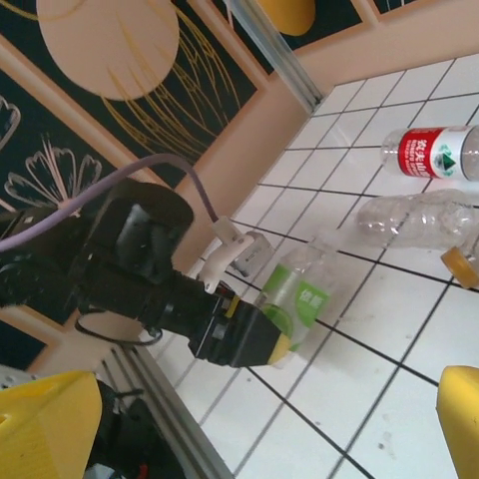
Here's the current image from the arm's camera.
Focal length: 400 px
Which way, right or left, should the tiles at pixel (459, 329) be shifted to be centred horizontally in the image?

left

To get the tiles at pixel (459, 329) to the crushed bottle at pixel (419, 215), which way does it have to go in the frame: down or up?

up

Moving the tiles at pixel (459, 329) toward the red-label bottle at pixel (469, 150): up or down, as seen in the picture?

up

